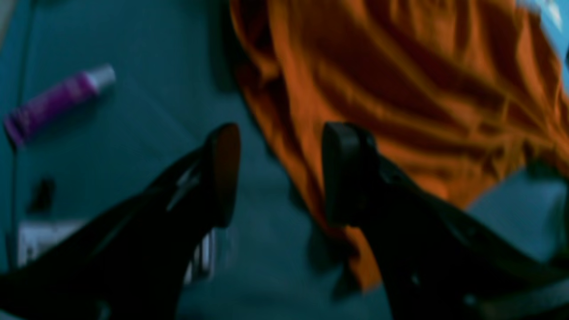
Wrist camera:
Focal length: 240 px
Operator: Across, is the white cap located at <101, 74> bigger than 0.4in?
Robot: yes
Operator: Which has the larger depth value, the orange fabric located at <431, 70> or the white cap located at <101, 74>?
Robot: the orange fabric
